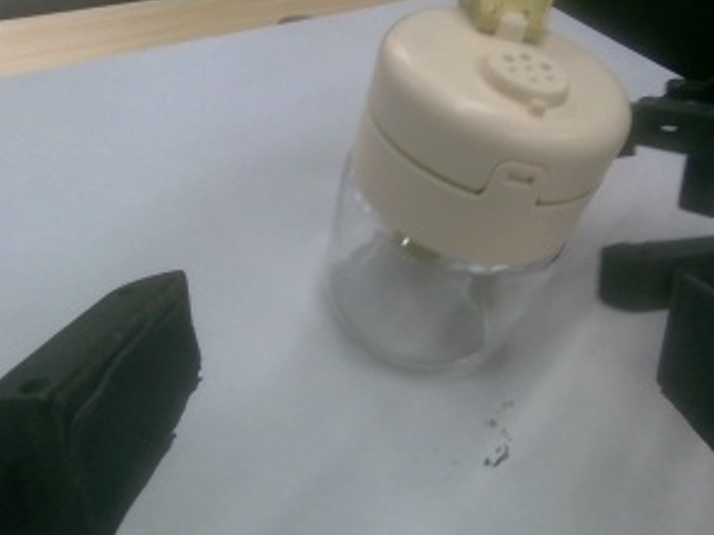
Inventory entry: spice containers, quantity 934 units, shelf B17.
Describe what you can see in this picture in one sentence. A clear container with a cream lid stands on a pale surface, with dark gripper fingers at the left and right edges and some small dark marks nearby.
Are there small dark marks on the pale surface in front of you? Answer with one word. Yes
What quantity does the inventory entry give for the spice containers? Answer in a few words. 934 units
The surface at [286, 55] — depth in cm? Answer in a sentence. I'd estimate 37 cm.
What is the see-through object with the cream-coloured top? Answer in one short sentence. It is a small clear jar with a cream lid.
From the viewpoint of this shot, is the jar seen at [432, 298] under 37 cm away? yep
